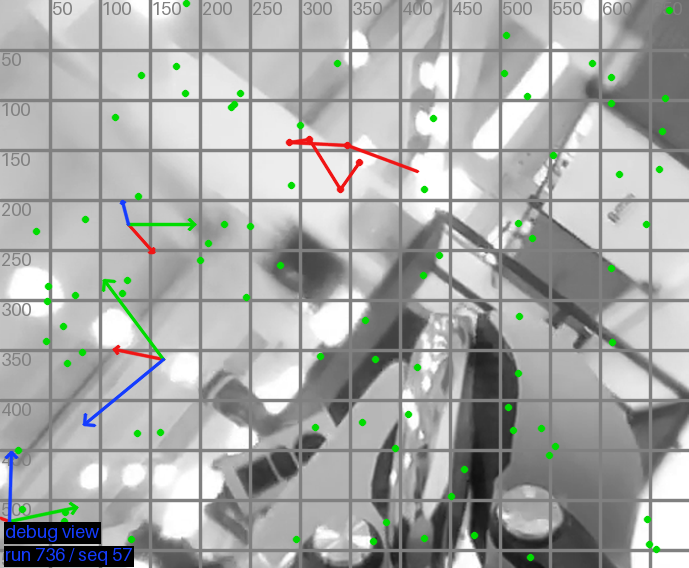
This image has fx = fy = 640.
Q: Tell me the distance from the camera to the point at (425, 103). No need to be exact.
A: 19 feet
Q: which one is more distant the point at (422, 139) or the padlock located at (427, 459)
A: the point at (422, 139)
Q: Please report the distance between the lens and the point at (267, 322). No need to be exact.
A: 19 feet
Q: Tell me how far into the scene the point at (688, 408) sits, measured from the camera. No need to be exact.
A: 4 feet
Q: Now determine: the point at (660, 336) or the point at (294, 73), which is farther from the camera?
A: the point at (294, 73)
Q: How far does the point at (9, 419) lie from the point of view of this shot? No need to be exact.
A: 15 feet
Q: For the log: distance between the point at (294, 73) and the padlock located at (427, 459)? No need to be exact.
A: 16 feet
